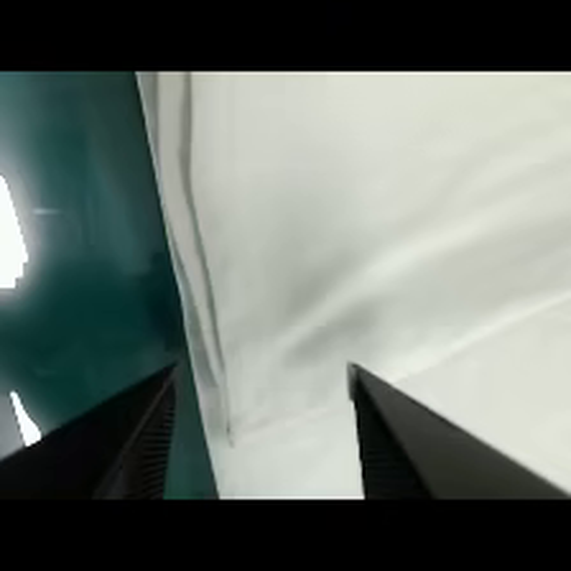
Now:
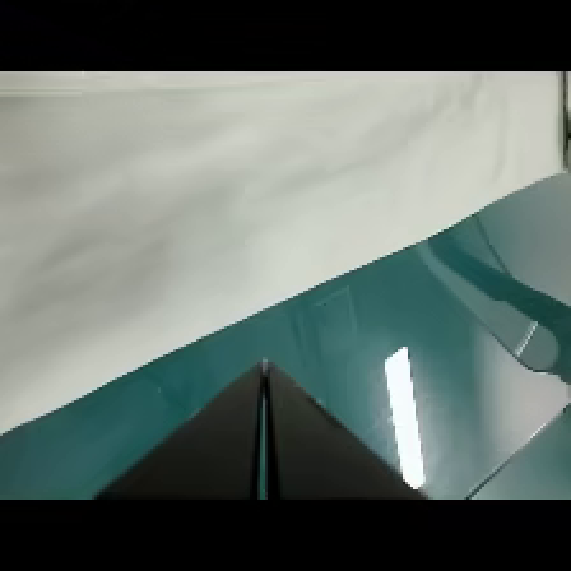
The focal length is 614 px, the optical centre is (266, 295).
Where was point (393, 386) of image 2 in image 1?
out of view
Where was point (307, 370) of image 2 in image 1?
out of view
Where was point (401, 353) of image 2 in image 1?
out of view
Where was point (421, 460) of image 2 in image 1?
out of view
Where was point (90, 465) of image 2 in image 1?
out of view
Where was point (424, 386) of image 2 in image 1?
out of view
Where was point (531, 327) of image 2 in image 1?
out of view
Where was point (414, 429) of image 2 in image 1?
out of view
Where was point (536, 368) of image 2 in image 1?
out of view
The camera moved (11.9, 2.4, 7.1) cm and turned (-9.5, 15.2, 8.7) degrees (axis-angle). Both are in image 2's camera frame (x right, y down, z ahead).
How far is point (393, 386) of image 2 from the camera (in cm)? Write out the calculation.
In image 1: out of view, so can't triangulate
Depth by eye ≈ 40.9 cm
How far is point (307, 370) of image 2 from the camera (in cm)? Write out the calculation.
In image 1: out of view, so can't triangulate
Depth by eye ≈ 36.3 cm
